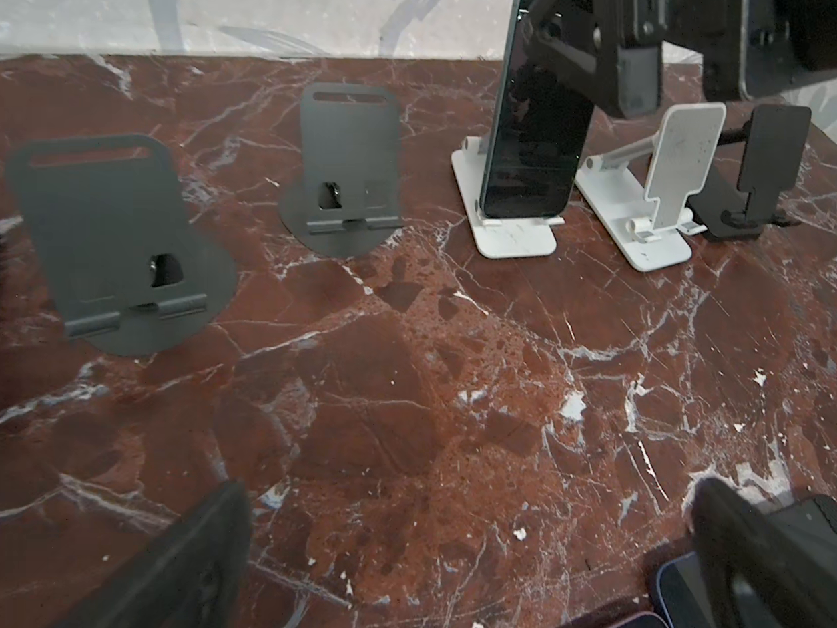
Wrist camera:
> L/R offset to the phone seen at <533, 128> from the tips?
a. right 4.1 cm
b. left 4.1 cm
a
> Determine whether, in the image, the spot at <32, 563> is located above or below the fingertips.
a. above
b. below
b
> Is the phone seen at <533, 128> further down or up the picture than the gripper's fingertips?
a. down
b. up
b
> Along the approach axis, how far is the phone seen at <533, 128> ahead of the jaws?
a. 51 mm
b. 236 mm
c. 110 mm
b
